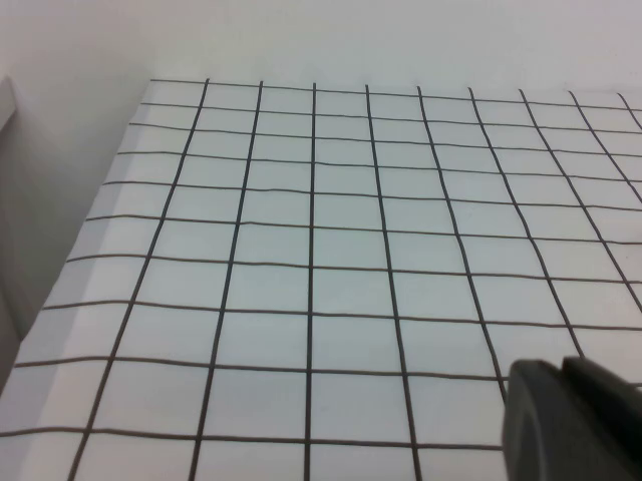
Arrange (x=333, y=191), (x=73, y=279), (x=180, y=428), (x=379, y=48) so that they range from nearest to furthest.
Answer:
(x=180, y=428)
(x=73, y=279)
(x=333, y=191)
(x=379, y=48)

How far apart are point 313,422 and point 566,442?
0.237 meters

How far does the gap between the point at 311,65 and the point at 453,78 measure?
14.3 cm

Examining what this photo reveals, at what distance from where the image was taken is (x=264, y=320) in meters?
0.359

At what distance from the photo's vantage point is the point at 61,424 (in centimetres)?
29.6

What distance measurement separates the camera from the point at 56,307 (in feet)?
1.166

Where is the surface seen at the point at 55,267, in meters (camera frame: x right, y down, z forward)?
(-0.314, 0.016, 0.736)

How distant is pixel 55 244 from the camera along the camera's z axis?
71.3 centimetres

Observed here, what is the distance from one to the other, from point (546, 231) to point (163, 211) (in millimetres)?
277

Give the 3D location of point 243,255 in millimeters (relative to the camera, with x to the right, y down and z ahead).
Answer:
(-49, 1, 402)

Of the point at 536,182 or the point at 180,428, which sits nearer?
the point at 180,428

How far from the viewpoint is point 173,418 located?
0.995ft

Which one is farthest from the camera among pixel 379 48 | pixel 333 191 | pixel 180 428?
pixel 379 48

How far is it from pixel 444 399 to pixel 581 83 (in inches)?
17.08

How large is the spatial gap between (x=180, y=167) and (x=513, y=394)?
0.405 m

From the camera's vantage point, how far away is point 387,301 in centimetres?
37.9

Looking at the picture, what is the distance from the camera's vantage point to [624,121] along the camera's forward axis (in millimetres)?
597

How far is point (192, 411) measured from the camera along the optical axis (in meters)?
0.307

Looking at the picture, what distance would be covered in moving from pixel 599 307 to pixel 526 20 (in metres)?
0.312

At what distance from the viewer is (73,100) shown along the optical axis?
23.52 inches

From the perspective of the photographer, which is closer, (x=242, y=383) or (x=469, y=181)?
(x=242, y=383)

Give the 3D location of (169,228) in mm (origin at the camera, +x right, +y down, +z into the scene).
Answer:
(-102, -17, 418)

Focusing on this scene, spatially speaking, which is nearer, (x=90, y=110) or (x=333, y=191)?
(x=333, y=191)
